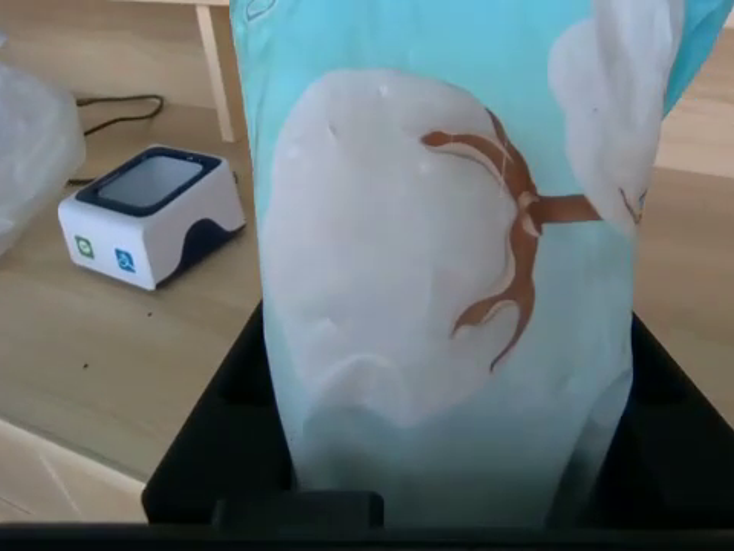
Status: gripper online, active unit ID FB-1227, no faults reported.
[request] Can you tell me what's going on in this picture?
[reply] A patterned light blue bag is up close in front of the camera, with a small white and dark blue device on a wooden surface beside it.
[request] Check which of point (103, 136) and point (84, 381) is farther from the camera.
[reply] Point (103, 136)
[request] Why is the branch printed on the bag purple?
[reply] The branch printed on the bag is actually brown, not purple.
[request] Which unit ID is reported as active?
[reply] FB-1227
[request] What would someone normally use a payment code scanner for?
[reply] Reading payment codes from phones
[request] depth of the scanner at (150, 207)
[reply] 369 mm
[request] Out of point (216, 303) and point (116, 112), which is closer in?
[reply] Point (216, 303)
